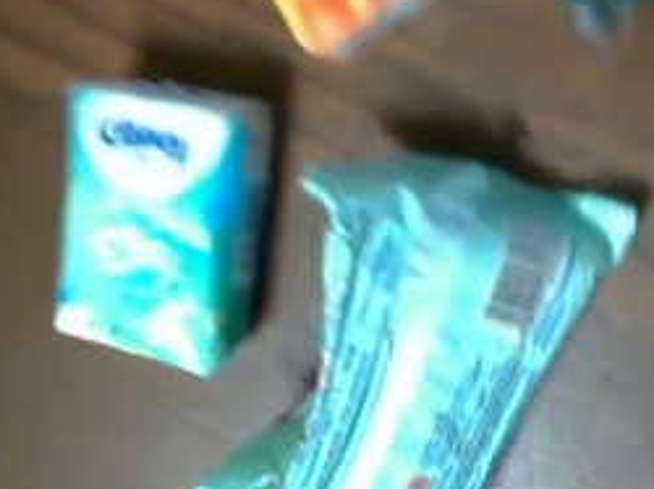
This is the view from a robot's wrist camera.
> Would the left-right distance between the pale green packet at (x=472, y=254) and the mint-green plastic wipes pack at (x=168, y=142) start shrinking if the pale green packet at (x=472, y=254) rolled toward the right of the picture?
No
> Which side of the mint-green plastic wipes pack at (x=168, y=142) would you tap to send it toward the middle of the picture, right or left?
Left
